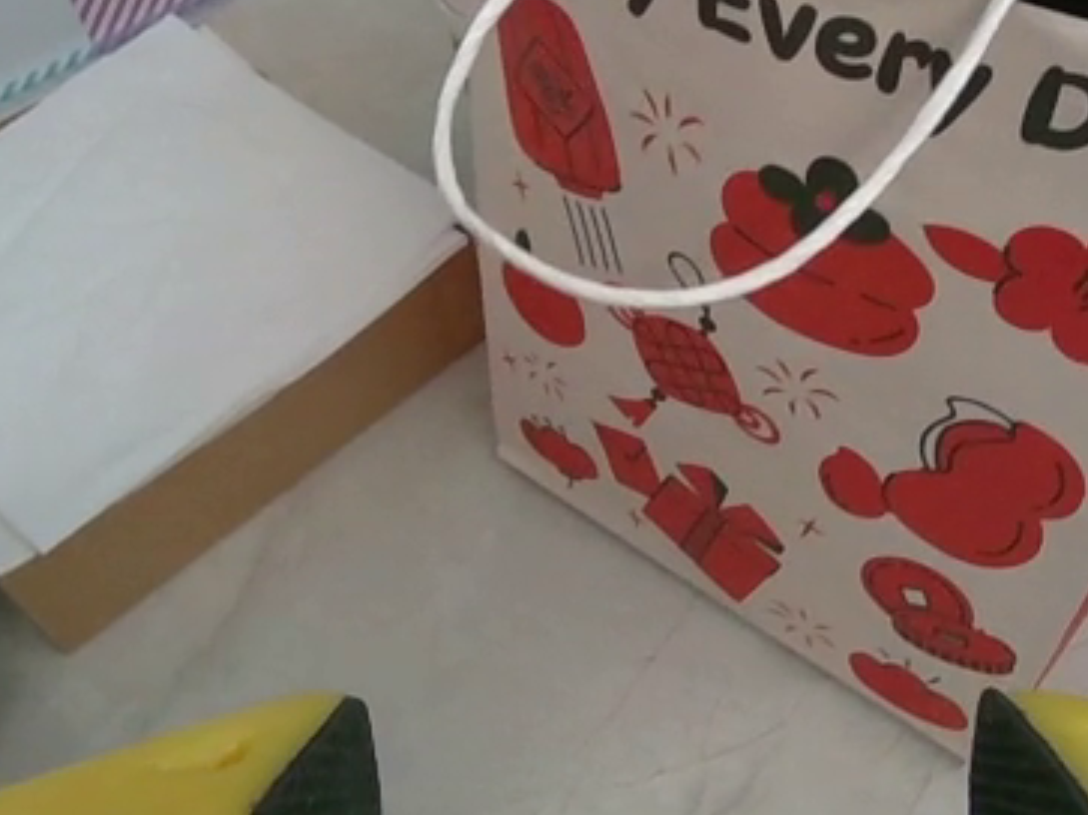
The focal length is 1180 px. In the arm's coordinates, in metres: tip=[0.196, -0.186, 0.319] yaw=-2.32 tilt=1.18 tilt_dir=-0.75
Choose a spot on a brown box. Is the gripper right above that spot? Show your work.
Brown box: at (256, 465)
Going straight down, the gripper lands: below the picture
Offset right in the picture ~ -0.152 m
Offset up in the picture ~ 0.215 m
Picture right, in the arm's axes = (cos(yaw), sin(yaw)) = (cos(-2.32), sin(-2.32)) = (-0.681, -0.732)
Picture up, in the arm's axes = (-sin(yaw), cos(yaw)) = (0.732, -0.681)
Move = offset right * picture right + offset up * picture up = -0.152 * (-0.681, -0.732) + 0.215 * (0.732, -0.681) = (0.261, -0.035) m
New position = tip + move = (0.196, -0.186) + (0.261, -0.035) = (0.457, -0.221) m
Distance to move = sqrt(0.261**2 + (-0.035)**2) = 0.263 m
Lined up (within 0.02 m)? 0.263 >= 0.02, so no
